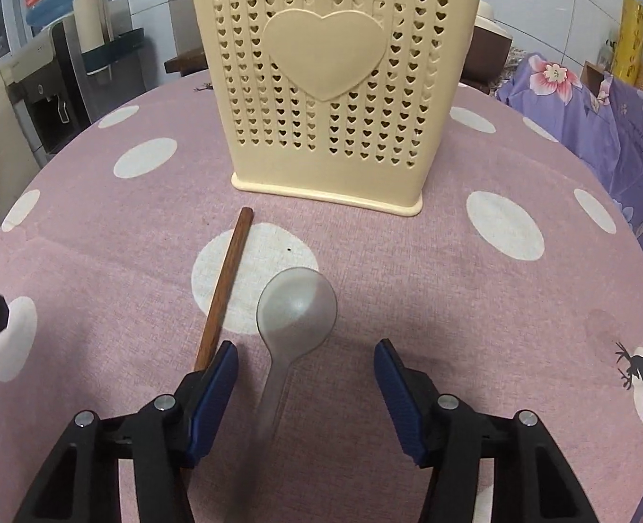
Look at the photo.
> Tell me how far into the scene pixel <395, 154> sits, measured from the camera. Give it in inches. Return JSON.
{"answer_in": 6.1}
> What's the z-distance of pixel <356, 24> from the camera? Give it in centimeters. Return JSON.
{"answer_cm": 9.7}
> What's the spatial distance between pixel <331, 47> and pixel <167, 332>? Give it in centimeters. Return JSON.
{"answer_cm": 16.1}
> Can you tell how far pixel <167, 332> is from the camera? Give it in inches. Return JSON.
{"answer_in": 5.1}
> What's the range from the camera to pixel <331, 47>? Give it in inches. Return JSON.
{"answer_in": 4.3}
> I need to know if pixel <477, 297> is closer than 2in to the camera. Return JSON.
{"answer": false}
